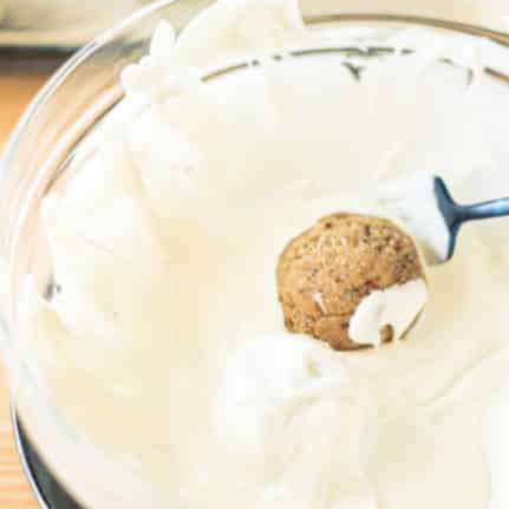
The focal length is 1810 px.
Input: What gripper opening do I need for the brown cake ball at (x=341, y=273)?
Output: Approximately 29 mm
Input: How far is the brown cake ball at (x=341, y=273) from where the picture was taken?
Output: Approximately 362 mm
